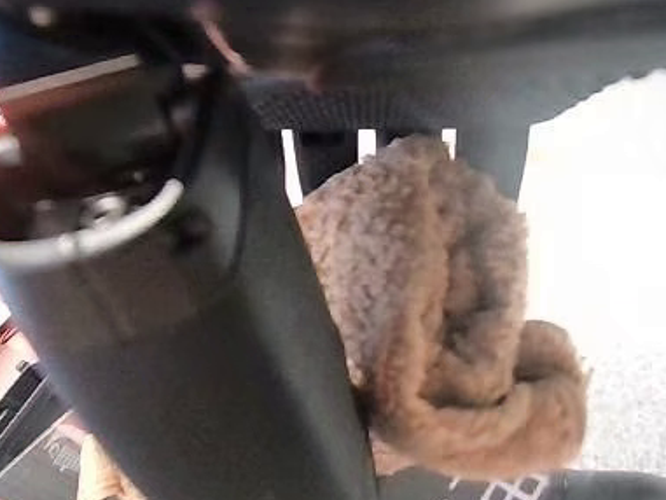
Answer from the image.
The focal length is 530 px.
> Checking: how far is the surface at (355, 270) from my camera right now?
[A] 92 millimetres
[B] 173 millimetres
A
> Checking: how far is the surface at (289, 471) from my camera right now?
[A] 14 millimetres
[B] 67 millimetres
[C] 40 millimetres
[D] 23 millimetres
B
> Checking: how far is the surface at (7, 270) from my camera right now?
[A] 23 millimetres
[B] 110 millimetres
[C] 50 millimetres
C
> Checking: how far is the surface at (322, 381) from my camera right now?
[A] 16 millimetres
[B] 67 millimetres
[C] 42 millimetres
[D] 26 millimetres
B
